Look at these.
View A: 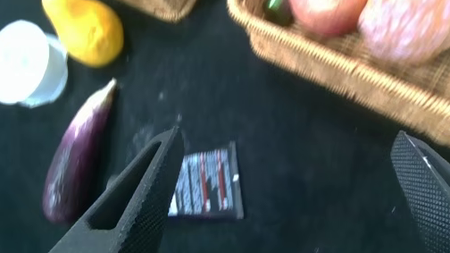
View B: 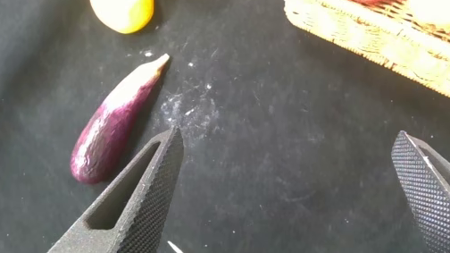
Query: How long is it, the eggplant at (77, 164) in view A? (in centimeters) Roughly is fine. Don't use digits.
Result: sixteen centimetres
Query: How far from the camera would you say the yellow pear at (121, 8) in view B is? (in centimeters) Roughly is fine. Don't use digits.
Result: thirty-three centimetres
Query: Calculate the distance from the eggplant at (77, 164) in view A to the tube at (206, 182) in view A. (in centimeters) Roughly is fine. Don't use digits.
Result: fifteen centimetres
